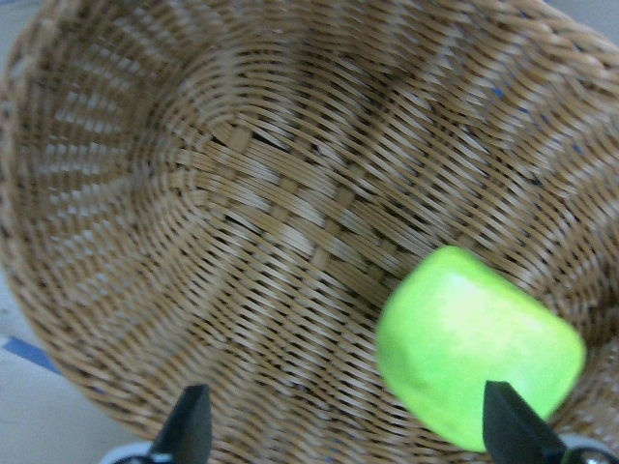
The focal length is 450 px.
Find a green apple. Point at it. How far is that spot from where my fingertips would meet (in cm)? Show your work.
Where the fingertips would meet: at (345, 396), depth ≈ 16.0 cm
Green apple: at (458, 328), depth ≈ 18.3 cm
Ahead = object depth - fingertip depth = 18.3 - 16.0 = 2.3 cm
Right of the fingertips ≈ 4.8 cm
Down from the fingertips ≈ -1.9 cm
Distance = √(ahead² + right² + down²) = √(2.3² + 4.8² + (-1.9)²) = 5.7 cm
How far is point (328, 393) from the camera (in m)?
0.251
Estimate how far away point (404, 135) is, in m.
0.235
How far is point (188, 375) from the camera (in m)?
0.230
